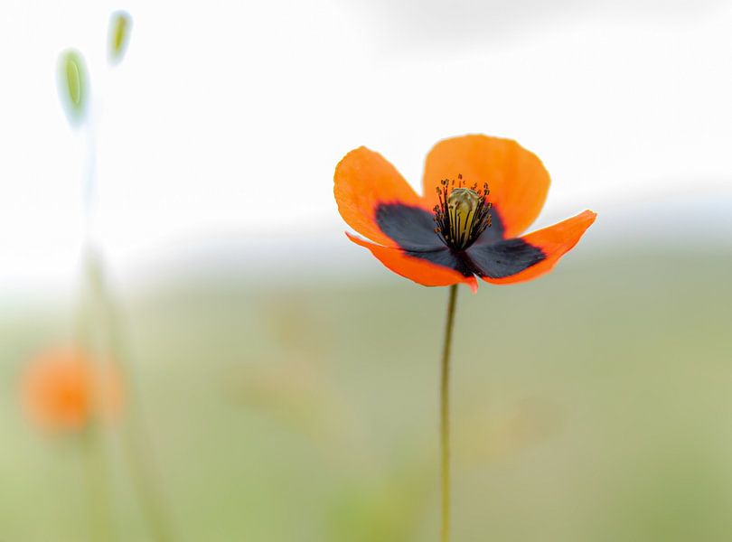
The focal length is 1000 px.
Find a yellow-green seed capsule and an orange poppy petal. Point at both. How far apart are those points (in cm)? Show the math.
Yellow-green seed capsule: at (73, 85), depth: about 21.0 cm
Orange poppy petal: at (416, 266), depth: about 18.3 cm
Difference in the image plane: about 8.0 cm
Depth difference = 21.0 - 18.3 = 2.7 cm
Straight-line distance = sqrt(difference in the image plane^2 + depth difference^2) = sqrt(8.0^2 + 2.7^2) = 8.4 cm
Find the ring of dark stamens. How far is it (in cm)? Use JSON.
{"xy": [453, 218], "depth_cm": 21.5}
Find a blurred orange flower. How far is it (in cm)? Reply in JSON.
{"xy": [70, 389], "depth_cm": 35.8}
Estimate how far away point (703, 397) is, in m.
0.484
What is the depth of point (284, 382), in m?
0.323
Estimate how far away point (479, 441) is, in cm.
27.8
